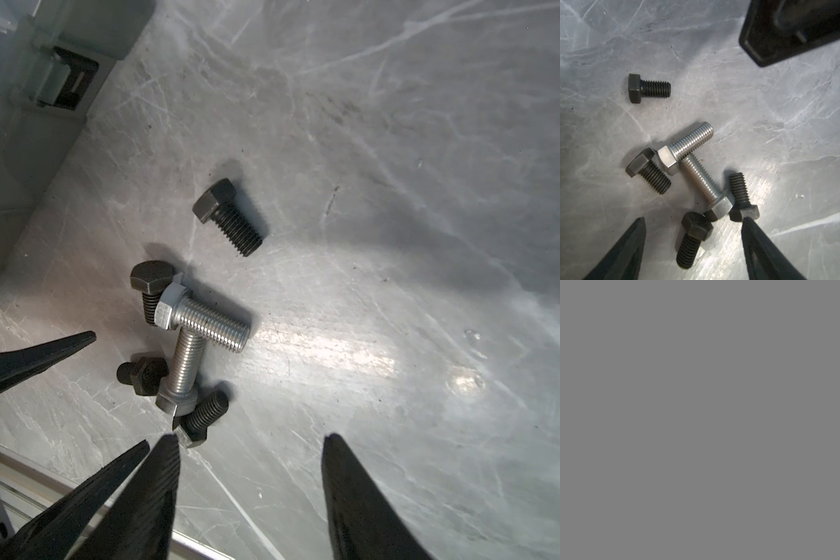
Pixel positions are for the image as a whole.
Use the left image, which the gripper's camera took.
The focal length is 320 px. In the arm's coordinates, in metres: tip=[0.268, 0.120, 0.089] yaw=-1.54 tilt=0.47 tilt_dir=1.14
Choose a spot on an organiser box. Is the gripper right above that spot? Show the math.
Organiser box: pixel (16, 145)
Going straight down, the gripper lands at: (309, 338)
Offset right in the image ≈ -0.145 m
Offset up in the image ≈ 0.089 m
Image right, in the arm's axes = (cos(yaw), sin(yaw)) = (cos(-1.54), sin(-1.54)) = (0.031, -1.000)
Image up, in the arm's axes = (-sin(yaw), cos(yaw)) = (1.000, 0.031)
Move = offset right * image right + offset up * image up = -0.145 * (0.031, -1.000) + 0.089 * (1.000, 0.031) = (0.085, 0.148) m
Target = tip + move = (0.268, 0.120) + (0.085, 0.148) = (0.353, 0.268) m
Length of the move = sqrt(0.085^2 + 0.148^2) = 0.171 m
Lined up (within 0.02 m)? 0.171 >= 0.02, so no
